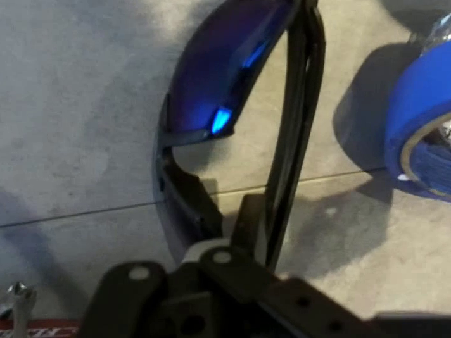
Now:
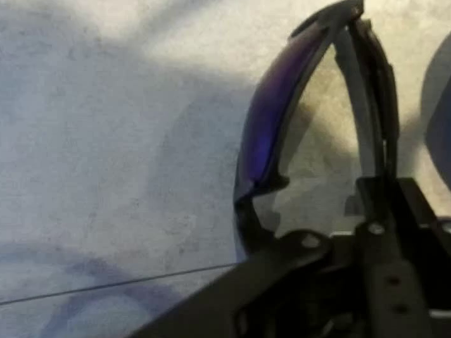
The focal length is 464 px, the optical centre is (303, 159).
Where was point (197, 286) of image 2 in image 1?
[86, 228]
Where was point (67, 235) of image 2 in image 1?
out of view
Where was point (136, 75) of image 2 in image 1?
[19, 3]
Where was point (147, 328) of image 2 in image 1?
on the gripper
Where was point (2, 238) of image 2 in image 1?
out of view
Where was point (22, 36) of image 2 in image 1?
out of view
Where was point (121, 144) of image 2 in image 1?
out of view
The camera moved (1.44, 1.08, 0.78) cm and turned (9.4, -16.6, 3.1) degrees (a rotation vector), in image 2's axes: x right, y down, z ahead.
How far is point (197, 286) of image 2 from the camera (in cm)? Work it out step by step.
In image 1: (86, 228)
Lens distortion: small
With the camera's turn undone = (86, 228) rotated by (-9.4, 16.6, -3.1) degrees = (235, 307)
Disparity in x = 235 − 197 = 38 px
Pixels from centre = 235 − 303 = -68 px
Depth = (focal length × move right − pixels from centre × move ahead) ÷ disparity = (464 × 1.44 − (-68) × 0.78) ÷ 38 = (668.16 − (-53.04)) ÷ 38 = 721.2 ÷ 38 = 19.0 cm
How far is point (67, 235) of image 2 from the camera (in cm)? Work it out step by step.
In image 1: out of view, so can't triangulate
Estimated depth ≈ 17.8 cm
